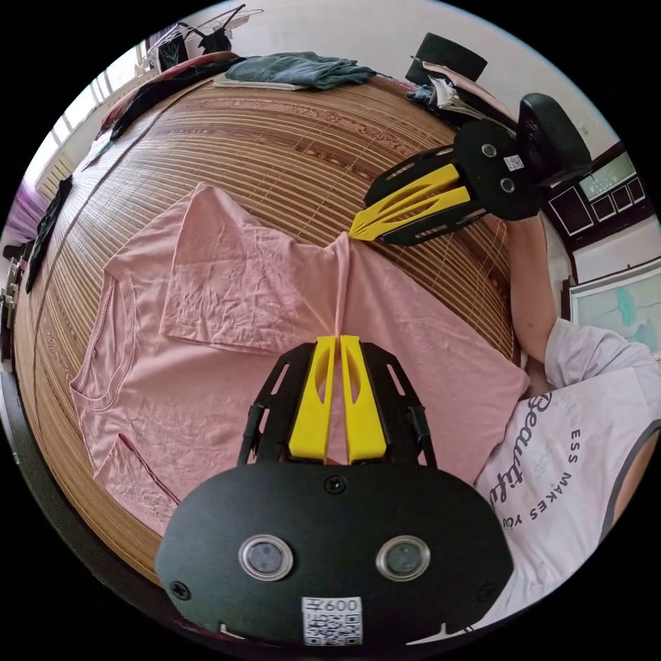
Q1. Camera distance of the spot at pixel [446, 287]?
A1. 0.399 m

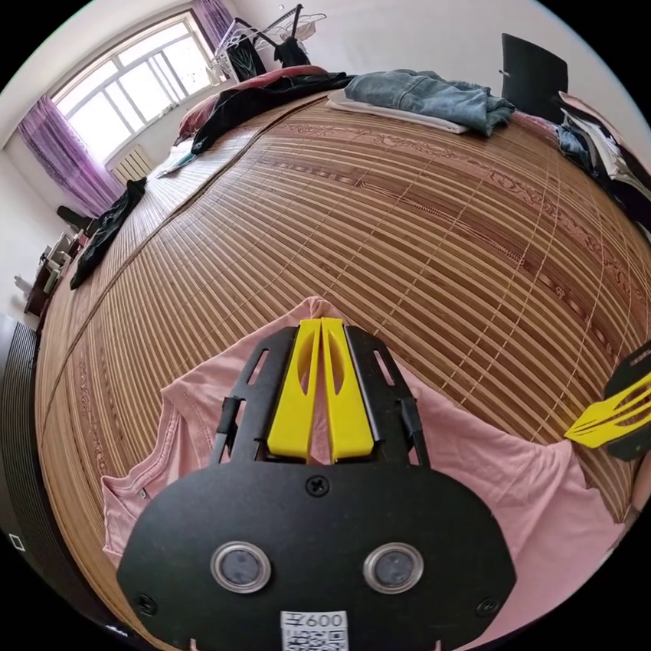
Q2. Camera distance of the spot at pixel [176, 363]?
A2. 0.356 m

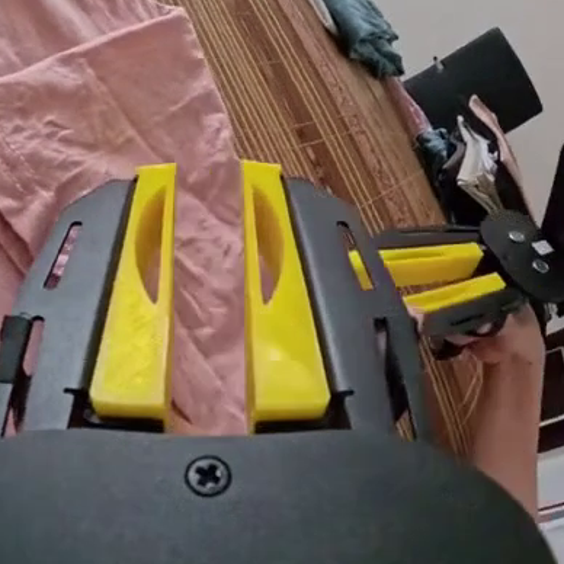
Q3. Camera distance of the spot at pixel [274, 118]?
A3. 0.547 m

